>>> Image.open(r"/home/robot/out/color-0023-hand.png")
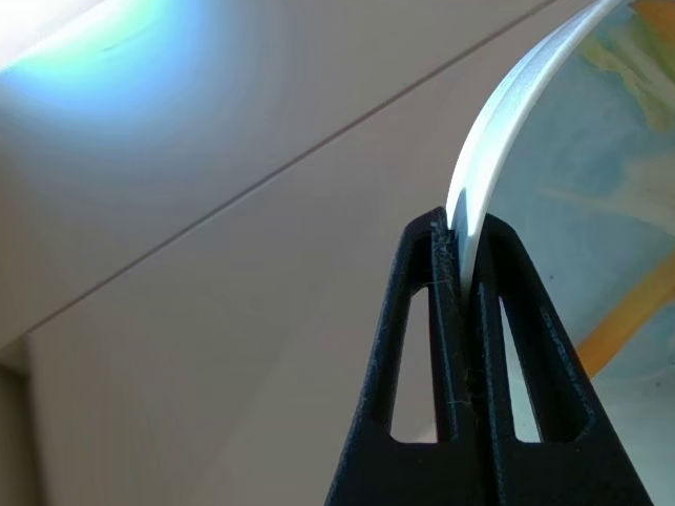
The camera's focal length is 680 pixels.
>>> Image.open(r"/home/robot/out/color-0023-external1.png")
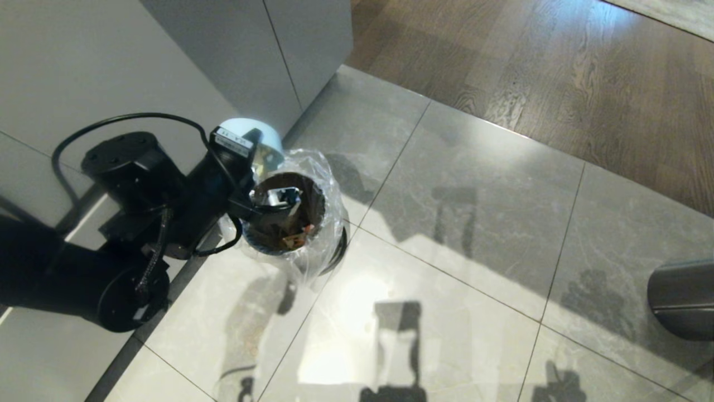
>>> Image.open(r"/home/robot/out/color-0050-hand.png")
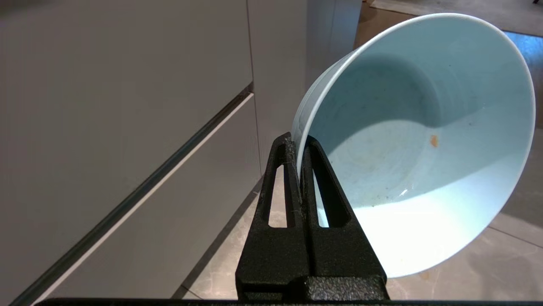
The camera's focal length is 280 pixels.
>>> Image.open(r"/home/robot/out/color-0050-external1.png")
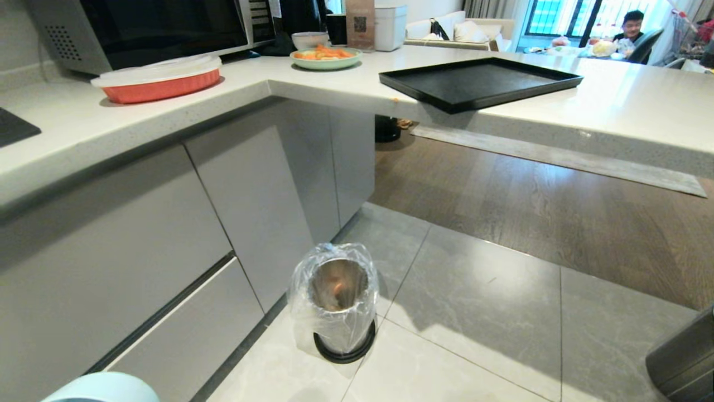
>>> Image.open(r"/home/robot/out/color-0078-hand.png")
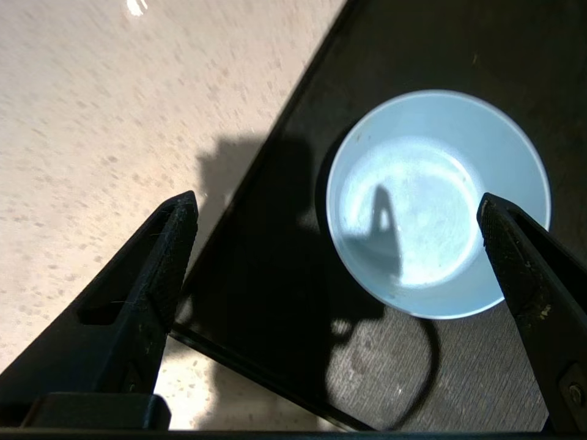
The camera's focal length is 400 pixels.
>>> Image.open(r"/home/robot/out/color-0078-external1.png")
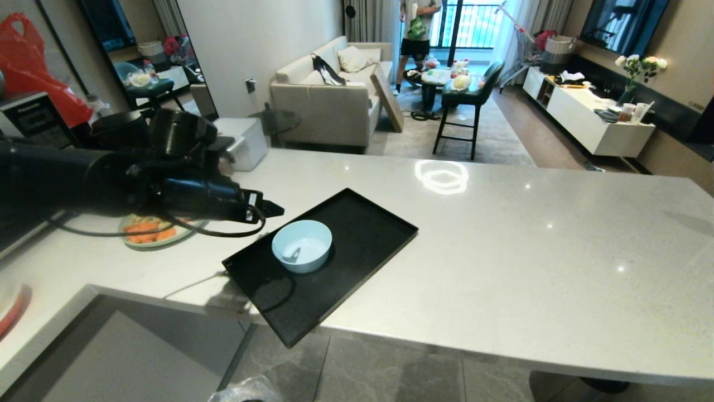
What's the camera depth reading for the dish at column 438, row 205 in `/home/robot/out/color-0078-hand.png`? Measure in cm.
Approximately 25 centimeters
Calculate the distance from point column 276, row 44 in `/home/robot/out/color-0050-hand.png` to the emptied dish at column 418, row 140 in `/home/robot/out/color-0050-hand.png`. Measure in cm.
Approximately 51 centimeters
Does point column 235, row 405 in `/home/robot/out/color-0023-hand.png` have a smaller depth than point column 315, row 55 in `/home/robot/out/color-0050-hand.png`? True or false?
True
